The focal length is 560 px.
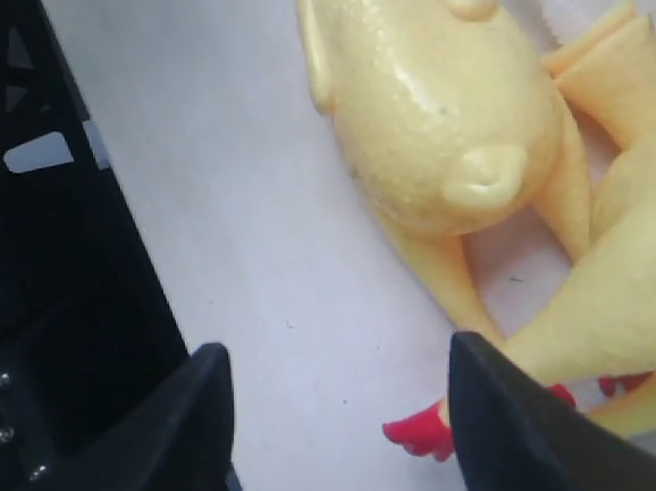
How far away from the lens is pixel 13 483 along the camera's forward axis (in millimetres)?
280

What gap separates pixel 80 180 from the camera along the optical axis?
46.8 cm

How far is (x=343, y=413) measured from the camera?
27.1 centimetres

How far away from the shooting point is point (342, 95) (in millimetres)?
198

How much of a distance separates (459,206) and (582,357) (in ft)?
0.18

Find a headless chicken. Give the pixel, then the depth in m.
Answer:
(426, 117), 0.175 m

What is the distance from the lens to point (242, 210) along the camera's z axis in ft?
0.88

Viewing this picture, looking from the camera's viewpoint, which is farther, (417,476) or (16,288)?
(16,288)

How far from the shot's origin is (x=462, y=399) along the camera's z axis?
0.356 feet

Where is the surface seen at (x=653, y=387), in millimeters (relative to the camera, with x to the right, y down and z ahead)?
(111, 48, 193)

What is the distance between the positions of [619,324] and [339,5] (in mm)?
137

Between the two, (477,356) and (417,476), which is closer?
(477,356)

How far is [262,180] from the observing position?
10.36 inches

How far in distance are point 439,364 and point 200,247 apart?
127 millimetres

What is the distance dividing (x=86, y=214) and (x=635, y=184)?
0.42 meters

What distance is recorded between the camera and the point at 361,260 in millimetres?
258

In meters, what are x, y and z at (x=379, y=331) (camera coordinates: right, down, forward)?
(0.024, 0.040, 0.261)

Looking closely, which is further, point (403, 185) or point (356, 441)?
point (356, 441)
